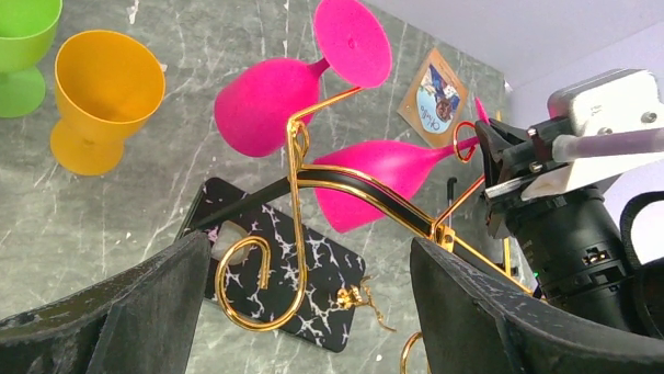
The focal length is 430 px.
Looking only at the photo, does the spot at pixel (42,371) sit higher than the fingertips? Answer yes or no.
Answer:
No.
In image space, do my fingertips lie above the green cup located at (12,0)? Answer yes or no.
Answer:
No.
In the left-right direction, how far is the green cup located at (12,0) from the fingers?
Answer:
Close to 10.3 in left.
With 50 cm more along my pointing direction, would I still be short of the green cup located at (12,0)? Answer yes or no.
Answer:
No.
